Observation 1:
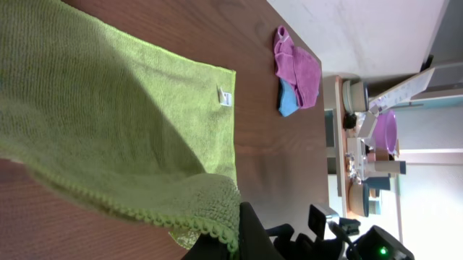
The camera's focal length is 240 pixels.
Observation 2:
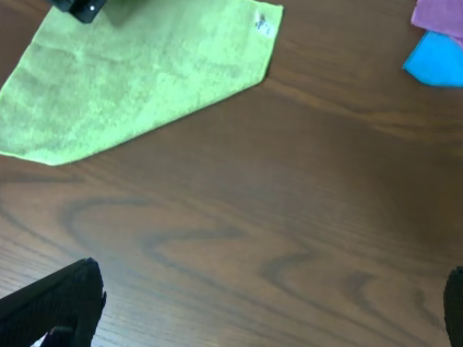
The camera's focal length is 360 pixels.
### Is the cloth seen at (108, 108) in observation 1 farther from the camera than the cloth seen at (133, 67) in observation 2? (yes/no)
no

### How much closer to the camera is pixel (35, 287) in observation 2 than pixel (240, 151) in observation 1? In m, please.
0.324 m

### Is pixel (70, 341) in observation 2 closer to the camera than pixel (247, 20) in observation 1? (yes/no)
yes

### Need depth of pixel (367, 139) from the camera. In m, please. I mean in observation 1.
1.545 m

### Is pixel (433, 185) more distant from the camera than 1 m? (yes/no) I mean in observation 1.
yes

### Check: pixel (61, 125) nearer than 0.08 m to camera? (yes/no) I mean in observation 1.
no

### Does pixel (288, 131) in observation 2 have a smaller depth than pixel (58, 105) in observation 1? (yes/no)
no

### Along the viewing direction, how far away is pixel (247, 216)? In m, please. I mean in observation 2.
0.414 m

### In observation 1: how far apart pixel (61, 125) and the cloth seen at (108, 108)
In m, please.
0.043 m

